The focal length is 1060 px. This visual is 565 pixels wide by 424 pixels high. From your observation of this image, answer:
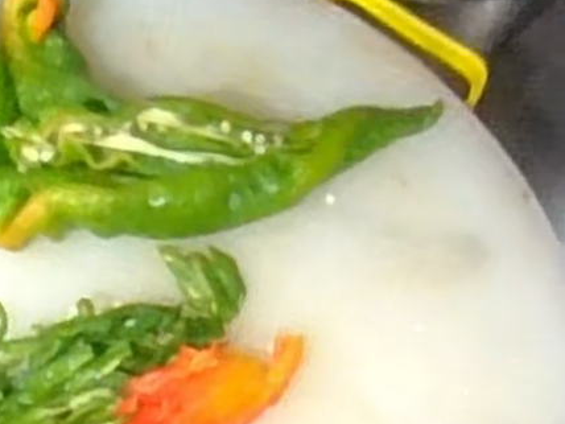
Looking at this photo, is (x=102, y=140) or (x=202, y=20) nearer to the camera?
(x=102, y=140)

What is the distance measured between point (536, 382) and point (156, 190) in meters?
0.16

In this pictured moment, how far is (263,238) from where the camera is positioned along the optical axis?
0.41 m

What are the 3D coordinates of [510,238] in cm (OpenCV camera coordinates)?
(8.7, 1.1, 42.0)

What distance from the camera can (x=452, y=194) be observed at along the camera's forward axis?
426 mm

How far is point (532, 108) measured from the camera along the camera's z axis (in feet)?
1.91

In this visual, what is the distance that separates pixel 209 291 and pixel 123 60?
0.343ft

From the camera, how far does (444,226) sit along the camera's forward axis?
1.384 feet

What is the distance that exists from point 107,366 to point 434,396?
0.401 ft

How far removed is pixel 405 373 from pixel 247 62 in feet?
0.47

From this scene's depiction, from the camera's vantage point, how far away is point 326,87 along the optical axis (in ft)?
1.43

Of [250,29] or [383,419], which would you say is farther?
[250,29]

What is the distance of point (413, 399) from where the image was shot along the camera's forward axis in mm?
398

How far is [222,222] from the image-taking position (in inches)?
15.72

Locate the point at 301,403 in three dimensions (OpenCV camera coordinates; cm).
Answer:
(0.7, 7.2, 39.5)

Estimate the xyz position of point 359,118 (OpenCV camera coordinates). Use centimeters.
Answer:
(2.9, -3.6, 41.1)

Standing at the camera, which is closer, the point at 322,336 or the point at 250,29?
the point at 322,336

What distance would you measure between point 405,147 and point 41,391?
0.566 feet

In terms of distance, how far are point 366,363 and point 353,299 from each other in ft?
0.08

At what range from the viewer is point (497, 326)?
407mm

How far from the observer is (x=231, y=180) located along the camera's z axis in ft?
1.29
